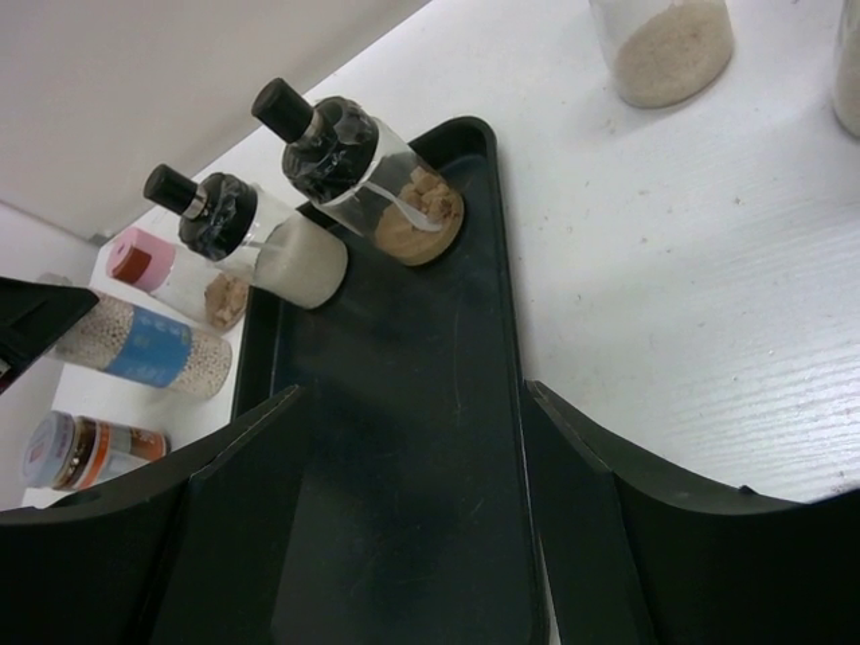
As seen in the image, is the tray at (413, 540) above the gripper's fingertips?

no

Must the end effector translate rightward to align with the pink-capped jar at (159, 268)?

no

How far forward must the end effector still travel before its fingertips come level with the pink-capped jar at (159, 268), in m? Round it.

0.23 m

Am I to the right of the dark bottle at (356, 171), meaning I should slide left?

yes

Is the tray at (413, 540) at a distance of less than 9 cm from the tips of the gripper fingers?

no

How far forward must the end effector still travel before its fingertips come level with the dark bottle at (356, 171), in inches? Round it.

7 in

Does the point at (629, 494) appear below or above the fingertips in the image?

below

